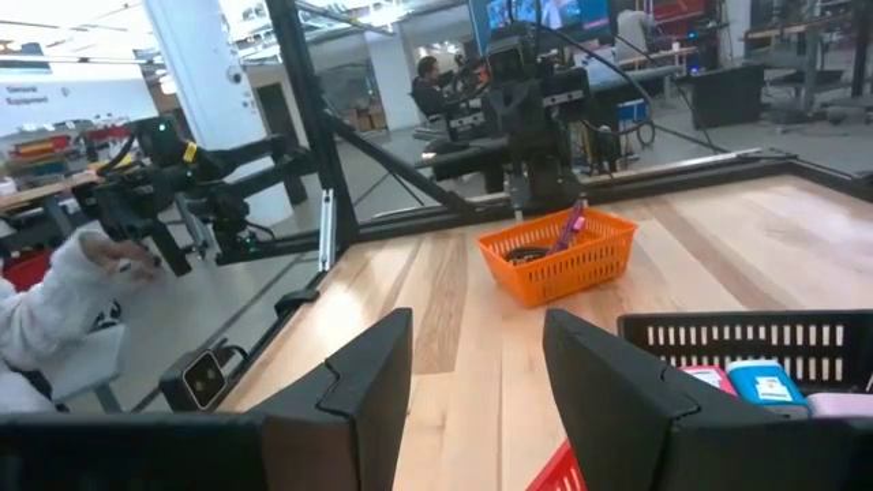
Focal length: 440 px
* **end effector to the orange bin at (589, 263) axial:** 340mm
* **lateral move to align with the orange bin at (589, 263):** Right by 151mm
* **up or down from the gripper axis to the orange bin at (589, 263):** Down
